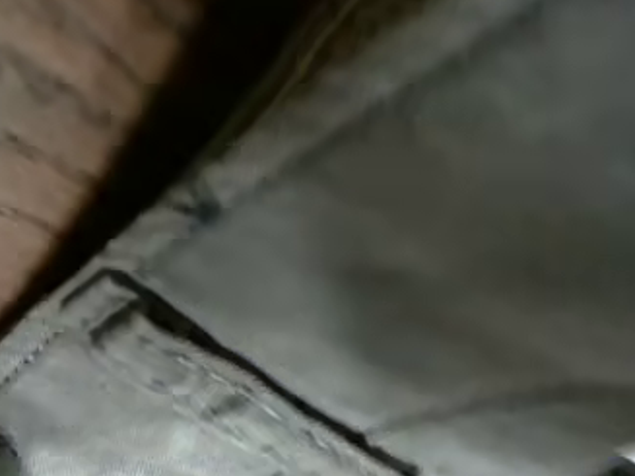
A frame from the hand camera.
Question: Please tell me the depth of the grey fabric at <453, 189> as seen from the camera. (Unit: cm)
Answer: I'd say 7 cm.

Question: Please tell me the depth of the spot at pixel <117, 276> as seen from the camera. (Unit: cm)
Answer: I'd say 7 cm.

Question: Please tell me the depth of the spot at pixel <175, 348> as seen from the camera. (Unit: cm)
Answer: I'd say 7 cm.

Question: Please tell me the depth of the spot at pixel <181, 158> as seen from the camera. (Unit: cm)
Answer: I'd say 6 cm.

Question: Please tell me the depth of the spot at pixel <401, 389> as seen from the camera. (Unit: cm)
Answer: I'd say 9 cm.

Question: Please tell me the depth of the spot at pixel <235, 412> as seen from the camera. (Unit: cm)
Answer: I'd say 8 cm.

